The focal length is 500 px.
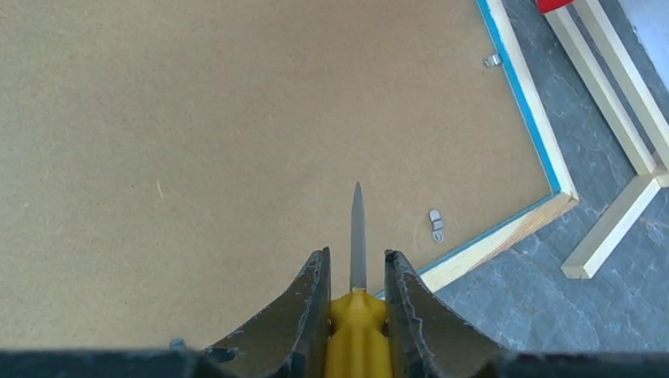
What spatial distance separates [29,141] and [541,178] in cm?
34.1

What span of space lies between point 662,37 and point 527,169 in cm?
23.8

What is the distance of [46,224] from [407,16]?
258mm

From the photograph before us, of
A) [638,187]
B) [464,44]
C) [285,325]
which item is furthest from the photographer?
[638,187]

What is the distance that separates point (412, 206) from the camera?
33.3 cm

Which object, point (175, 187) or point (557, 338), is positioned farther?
point (557, 338)

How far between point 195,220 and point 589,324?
320 millimetres

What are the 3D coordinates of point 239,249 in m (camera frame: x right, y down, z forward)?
(-0.053, 0.034, 0.284)

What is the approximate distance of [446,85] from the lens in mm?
358

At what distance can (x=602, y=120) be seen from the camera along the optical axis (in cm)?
43.0

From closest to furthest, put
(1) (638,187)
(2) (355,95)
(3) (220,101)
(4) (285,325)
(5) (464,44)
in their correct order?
1. (4) (285,325)
2. (3) (220,101)
3. (2) (355,95)
4. (5) (464,44)
5. (1) (638,187)

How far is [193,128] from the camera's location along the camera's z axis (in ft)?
0.93

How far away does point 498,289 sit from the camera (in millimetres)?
360

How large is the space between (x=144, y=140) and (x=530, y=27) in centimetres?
31.8

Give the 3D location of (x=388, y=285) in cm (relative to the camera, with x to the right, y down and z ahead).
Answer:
(1.3, 2.3, 11.9)

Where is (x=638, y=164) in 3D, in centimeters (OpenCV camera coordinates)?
(27.0, -2.2, 42.5)

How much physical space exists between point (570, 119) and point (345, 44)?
21.5 centimetres

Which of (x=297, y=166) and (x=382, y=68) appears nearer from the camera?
(x=297, y=166)

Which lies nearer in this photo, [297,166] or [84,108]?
[84,108]

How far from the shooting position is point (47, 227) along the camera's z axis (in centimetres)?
25.4

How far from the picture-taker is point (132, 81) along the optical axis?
0.28 metres

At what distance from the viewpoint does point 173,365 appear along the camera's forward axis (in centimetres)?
3.4

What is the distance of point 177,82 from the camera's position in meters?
0.28
